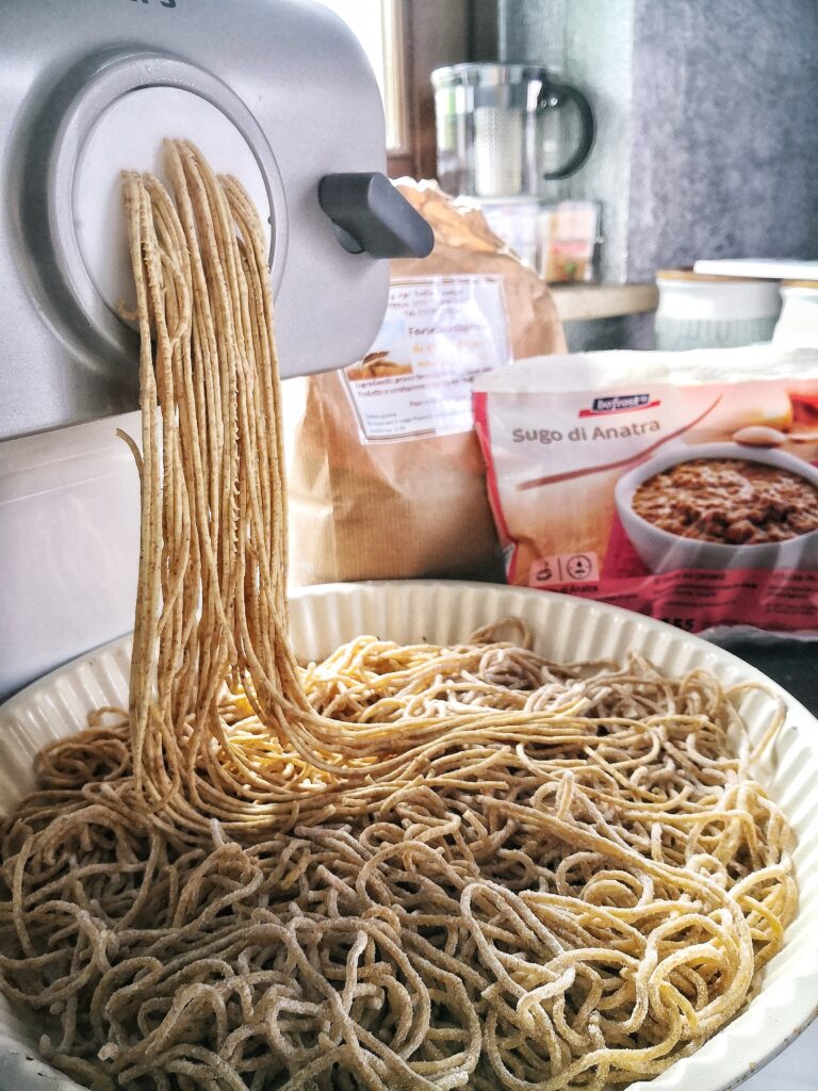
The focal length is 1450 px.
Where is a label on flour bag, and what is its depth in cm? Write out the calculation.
Position in the image: (429, 357)
Endpoints: (364, 442), (491, 276)
Apparent size = √((491 - 364)² + (442 - 276)²) = 209 px
Actual size ≈ 11.6 cm
Distance from the camera = focal length × actual size / apparent size = 1450 × 11.6 / 209 = 80.5 cm
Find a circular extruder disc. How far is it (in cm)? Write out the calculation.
Position in the image: (144, 152)
Endpoints: (81, 254), (210, 102)
Apparent size = √((210 - 81)² + (254 - 102)²) = 199 px
Actual size ≈ 7.0 cm
Distance from the camera = focal length × actual size / apparent size = 1450 × 7.0 / 199 = 51.0 cm
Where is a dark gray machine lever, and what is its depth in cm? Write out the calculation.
Position in the image: (373, 216)
Endpoints: (318, 182), (430, 251)
Apparent size = √((430 - 318)² + (251 - 182)²) = 132 px
Actual size ≈ 5.0 cm
Distance from the camera = focal length × actual size / apparent size = 1450 × 5.0 / 132 = 54.9 cm
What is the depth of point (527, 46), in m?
1.018
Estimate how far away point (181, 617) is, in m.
0.568
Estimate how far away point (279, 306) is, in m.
0.561
